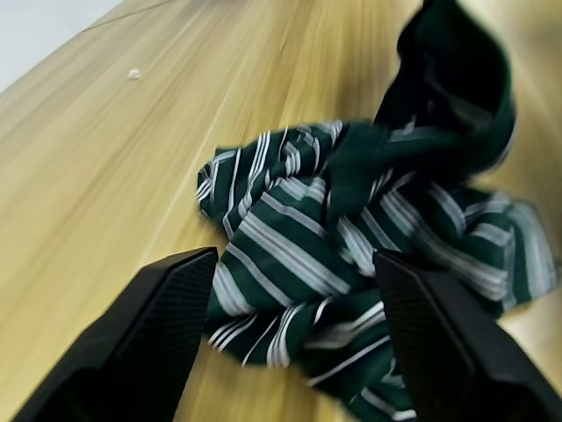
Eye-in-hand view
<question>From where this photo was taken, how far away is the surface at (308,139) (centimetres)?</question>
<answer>The depth is 19.9 centimetres.</answer>
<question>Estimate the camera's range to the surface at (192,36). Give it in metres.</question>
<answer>0.489 metres from the camera.</answer>
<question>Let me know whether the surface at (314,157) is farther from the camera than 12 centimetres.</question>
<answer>Yep</answer>
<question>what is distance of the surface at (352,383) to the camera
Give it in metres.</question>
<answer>The depth is 0.124 metres.</answer>
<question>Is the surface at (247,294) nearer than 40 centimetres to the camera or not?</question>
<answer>Yep</answer>
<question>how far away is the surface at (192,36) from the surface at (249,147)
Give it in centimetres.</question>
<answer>That's roughly 43.1 centimetres.</answer>
